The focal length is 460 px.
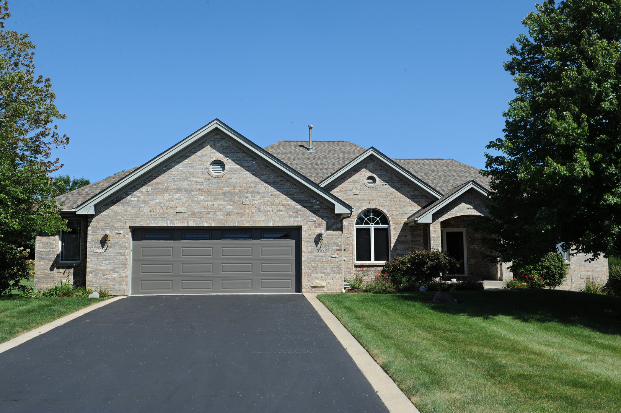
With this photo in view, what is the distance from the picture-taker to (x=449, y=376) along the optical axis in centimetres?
688

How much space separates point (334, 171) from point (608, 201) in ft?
41.6

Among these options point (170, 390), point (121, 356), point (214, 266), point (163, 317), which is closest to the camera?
point (170, 390)

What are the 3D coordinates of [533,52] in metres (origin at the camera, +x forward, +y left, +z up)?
(13.51, -6.61, 4.55)

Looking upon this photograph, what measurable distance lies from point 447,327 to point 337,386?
4.99m

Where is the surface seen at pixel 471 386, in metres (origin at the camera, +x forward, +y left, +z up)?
(6.48, -2.28, -2.55)

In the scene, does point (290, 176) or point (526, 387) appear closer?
point (526, 387)

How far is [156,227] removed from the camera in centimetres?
1636

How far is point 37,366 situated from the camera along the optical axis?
7707 millimetres

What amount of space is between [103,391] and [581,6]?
14406 millimetres

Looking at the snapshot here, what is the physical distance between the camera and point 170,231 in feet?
54.2

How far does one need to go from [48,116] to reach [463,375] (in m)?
23.0

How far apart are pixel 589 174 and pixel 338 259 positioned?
863cm

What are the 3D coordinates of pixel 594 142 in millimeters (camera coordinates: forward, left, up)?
(11227, -6988, 1585)

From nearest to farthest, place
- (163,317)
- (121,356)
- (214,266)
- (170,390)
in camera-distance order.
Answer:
1. (170,390)
2. (121,356)
3. (163,317)
4. (214,266)

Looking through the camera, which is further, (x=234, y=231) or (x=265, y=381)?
(x=234, y=231)

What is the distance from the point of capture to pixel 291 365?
761 cm

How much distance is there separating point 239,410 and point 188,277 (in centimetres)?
1127

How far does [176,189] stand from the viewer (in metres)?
16.5

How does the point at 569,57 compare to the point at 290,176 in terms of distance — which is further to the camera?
the point at 290,176

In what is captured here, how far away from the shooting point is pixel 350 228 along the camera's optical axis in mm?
19750

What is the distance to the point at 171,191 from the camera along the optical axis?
54.1ft

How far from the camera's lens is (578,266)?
20.4 m
